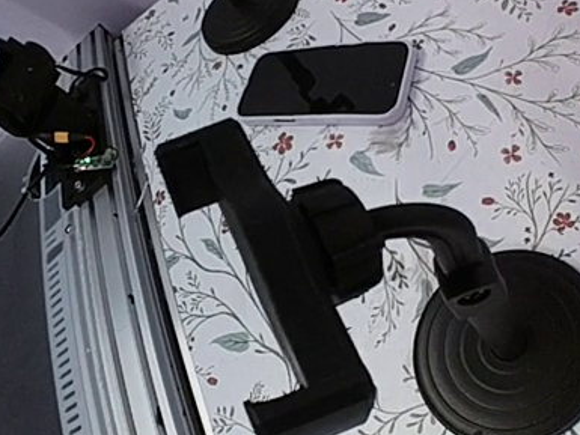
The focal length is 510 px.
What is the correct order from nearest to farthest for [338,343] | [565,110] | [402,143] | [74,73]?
[338,343], [565,110], [402,143], [74,73]

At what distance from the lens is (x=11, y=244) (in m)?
0.562

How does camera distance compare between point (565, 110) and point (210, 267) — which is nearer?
point (565, 110)

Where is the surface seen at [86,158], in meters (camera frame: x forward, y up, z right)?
(0.513, 0.061, -0.215)

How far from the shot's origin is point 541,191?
0.948ft

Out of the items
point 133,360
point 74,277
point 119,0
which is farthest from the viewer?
point 119,0

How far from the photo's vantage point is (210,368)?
1.167 feet

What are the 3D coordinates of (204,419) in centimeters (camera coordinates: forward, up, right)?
(34.2, -14.3, -6.1)

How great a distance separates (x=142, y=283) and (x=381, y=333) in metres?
0.217

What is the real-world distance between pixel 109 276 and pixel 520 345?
1.151 feet

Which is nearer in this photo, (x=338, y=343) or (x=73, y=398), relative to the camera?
(x=338, y=343)

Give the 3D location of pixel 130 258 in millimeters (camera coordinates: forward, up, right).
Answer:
(443, -36, -142)

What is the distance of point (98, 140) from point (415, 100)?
0.342 metres

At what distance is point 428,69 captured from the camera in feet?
1.203

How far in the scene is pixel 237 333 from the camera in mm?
357

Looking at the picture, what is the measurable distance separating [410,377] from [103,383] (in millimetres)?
258

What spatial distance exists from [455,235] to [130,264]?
0.369 m

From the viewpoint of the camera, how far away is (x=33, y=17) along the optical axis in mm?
635

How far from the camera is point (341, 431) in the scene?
3.58 inches

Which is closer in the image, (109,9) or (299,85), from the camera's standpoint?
(299,85)

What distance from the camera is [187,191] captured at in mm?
123

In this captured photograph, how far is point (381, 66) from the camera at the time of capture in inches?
14.72

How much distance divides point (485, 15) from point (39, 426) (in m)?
0.528
